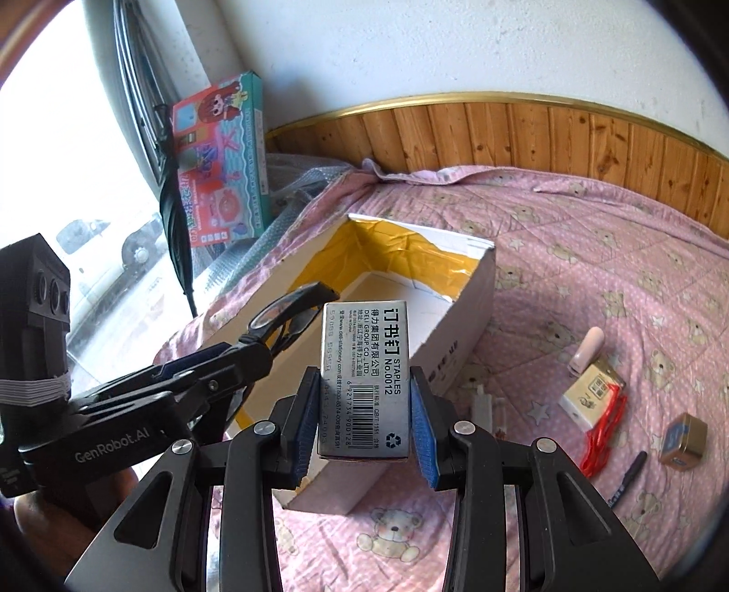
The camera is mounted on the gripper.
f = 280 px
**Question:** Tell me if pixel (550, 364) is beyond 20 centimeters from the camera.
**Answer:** yes

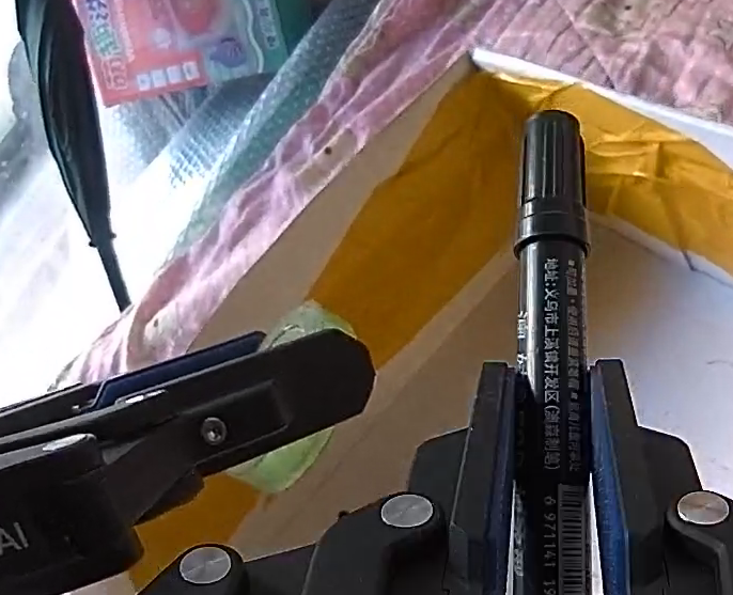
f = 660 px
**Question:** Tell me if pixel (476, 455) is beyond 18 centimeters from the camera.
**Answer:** no

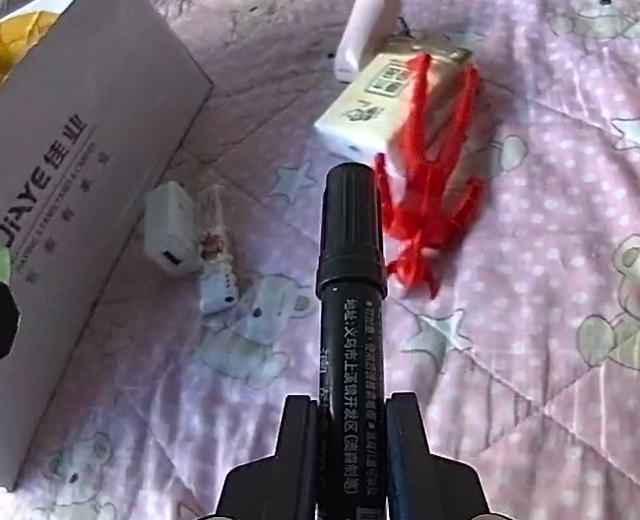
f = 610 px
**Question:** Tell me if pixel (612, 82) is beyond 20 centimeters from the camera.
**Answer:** yes

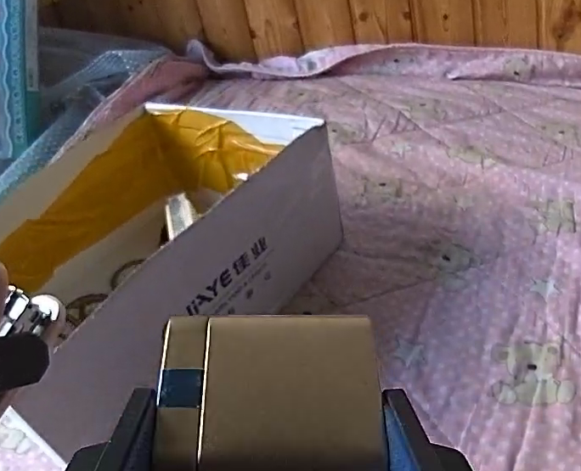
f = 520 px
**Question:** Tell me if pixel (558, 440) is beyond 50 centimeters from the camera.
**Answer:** no

